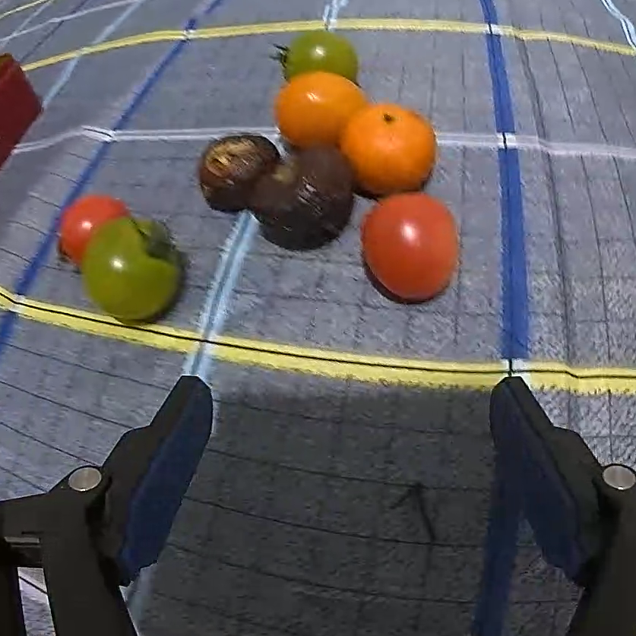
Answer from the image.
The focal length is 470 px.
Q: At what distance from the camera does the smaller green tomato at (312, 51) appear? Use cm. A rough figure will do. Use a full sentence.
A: The camera sees the smaller green tomato at (312, 51) at a depth of 20 cm.
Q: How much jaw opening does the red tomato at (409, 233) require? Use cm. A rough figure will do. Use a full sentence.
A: The width across the red tomato at (409, 233) works out to 3 cm.
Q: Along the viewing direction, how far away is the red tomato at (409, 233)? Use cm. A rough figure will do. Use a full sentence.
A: The distance between the lens and the red tomato at (409, 233) is 14 cm.
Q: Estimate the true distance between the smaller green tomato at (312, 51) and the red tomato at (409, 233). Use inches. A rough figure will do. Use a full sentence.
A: The distance of the smaller green tomato at (312, 51) from the red tomato at (409, 233) is about 4 in.
